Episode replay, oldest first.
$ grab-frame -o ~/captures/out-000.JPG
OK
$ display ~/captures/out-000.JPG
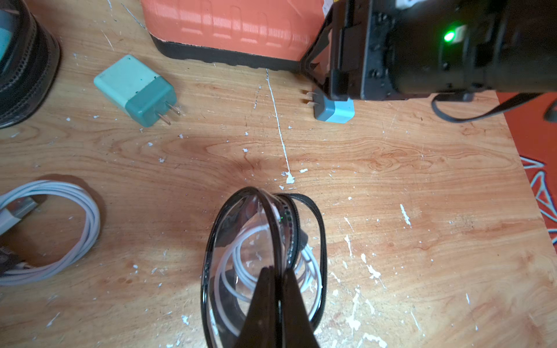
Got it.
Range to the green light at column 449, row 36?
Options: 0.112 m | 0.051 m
0.112 m
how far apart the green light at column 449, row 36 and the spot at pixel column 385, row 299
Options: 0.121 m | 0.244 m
0.244 m
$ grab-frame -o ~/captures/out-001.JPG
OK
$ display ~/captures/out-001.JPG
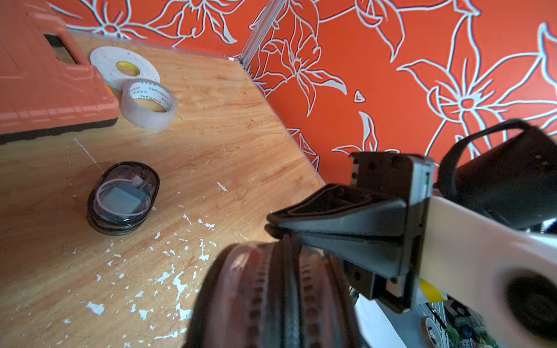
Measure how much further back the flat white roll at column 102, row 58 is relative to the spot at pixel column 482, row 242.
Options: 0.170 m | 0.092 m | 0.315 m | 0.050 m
0.315 m
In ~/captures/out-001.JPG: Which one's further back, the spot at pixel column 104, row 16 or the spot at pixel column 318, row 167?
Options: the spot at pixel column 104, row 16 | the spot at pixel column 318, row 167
the spot at pixel column 318, row 167
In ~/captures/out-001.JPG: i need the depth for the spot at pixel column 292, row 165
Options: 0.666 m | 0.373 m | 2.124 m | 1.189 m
0.666 m
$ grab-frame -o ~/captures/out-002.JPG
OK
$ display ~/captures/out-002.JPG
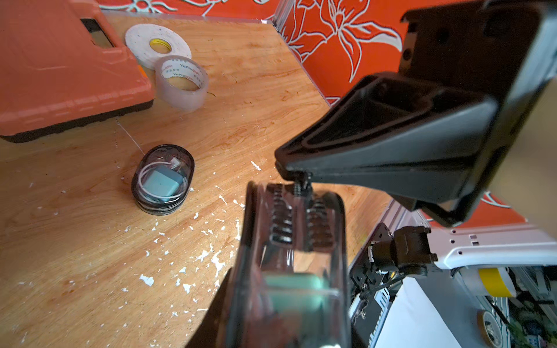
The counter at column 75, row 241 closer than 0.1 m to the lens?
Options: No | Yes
No
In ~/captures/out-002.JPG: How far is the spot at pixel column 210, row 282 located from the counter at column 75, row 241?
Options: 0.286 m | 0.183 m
0.183 m
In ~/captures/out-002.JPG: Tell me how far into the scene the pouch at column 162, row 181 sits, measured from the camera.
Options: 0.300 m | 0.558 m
0.300 m
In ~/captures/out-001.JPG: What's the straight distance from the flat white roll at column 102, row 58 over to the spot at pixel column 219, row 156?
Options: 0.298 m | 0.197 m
0.298 m
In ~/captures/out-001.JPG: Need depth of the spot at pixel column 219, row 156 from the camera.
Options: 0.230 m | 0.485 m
0.485 m
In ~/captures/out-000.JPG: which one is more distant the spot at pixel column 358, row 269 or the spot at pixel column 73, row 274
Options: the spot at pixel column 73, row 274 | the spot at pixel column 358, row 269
the spot at pixel column 358, row 269
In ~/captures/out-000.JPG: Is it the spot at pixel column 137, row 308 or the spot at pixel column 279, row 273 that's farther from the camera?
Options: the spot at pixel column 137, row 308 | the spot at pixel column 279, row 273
the spot at pixel column 137, row 308
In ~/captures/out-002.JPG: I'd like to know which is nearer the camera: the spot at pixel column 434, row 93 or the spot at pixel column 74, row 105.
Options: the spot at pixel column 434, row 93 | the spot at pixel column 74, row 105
the spot at pixel column 434, row 93
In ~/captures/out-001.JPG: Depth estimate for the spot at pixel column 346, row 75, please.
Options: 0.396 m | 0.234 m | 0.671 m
0.671 m
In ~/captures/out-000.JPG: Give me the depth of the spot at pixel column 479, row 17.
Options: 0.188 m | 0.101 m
0.101 m
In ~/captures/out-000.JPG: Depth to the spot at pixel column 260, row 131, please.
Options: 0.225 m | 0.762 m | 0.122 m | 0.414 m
0.225 m
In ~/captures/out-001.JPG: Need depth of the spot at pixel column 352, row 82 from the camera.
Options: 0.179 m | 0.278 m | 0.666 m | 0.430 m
0.666 m
